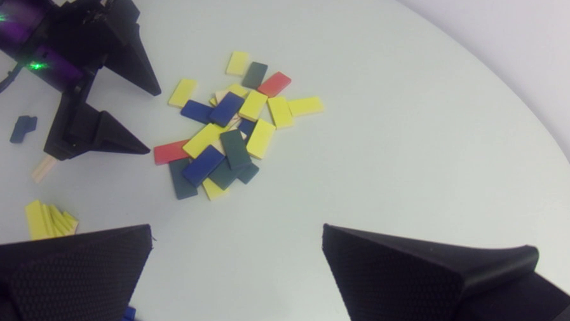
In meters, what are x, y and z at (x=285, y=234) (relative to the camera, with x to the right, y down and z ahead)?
(0.002, 0.071, 0.273)

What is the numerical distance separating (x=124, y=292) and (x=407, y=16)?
60.0 cm

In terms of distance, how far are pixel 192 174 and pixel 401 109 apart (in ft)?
0.905

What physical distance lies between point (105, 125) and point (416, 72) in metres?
0.421

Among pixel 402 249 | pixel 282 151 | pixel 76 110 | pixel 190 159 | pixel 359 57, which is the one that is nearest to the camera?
pixel 402 249

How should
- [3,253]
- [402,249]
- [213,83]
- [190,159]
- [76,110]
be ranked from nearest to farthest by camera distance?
[3,253], [402,249], [76,110], [190,159], [213,83]

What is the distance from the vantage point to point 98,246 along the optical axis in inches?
2.58

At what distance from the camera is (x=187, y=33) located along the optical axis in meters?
0.384

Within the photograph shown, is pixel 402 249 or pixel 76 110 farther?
pixel 76 110

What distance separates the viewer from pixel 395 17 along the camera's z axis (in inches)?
18.64

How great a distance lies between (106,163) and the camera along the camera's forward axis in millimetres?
279

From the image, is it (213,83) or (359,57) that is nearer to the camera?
(213,83)

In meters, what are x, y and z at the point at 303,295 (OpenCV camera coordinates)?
(0.020, 0.124, 0.249)

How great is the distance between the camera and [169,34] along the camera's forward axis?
0.380m

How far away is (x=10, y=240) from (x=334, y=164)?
392 millimetres

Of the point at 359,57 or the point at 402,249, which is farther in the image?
the point at 359,57

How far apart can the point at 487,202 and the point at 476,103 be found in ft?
0.568

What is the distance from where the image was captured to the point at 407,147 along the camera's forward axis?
33.9 cm

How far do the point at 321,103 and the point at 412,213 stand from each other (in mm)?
166

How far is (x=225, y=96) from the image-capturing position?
0.318m

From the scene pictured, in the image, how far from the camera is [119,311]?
7.6 cm

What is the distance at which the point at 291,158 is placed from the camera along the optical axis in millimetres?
311

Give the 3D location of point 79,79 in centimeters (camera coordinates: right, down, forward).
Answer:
(-15.6, -6.4, 17.8)
